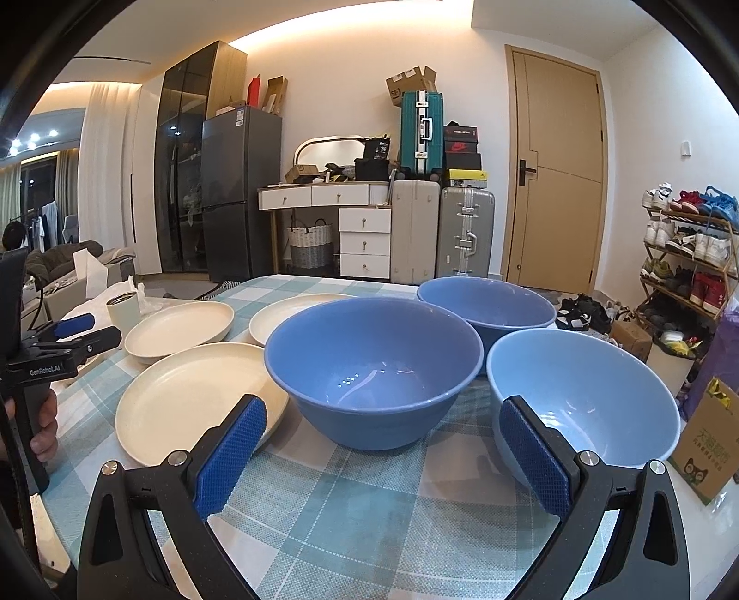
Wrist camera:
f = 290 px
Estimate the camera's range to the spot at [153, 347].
Around 38 centimetres.
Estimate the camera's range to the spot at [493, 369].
Around 21 centimetres.
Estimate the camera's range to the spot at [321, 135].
Around 225 centimetres.
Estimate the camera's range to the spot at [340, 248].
Around 238 centimetres.
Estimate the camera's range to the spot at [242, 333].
Around 45 centimetres.
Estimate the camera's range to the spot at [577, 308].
Around 174 centimetres.
